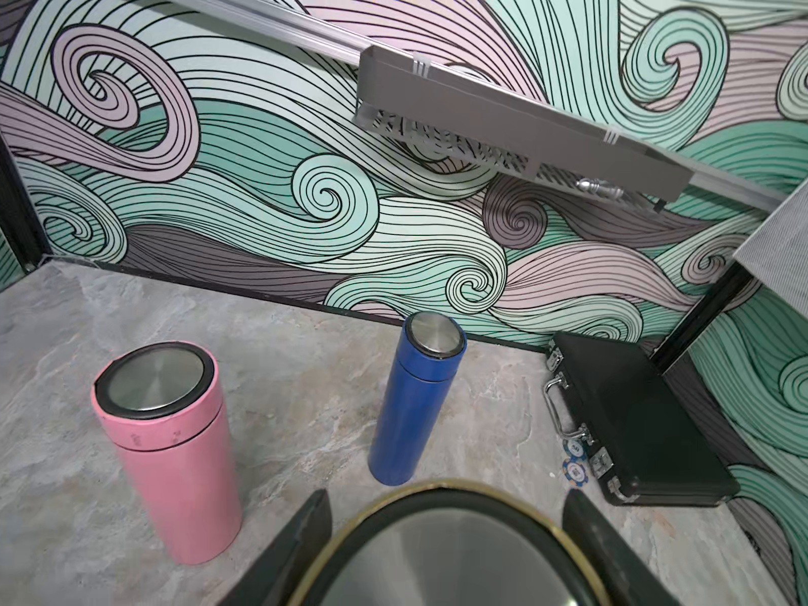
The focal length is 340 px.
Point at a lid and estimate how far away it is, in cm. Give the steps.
Location: (435, 333)
Edge pixels: (407, 320), (462, 348)
Size in the image = sqrt((462 - 407)^2 + (348 - 320)^2) = 62 px
Actual size: about 5.7 cm
Depth = focal length * actual size / size in the image = 340 * 5.7 / 62 = 31.3 cm
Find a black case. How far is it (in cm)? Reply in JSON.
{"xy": [653, 463], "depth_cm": 49.6}
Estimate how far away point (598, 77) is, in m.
0.469
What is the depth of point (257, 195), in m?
0.549
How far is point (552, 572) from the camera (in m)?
0.061
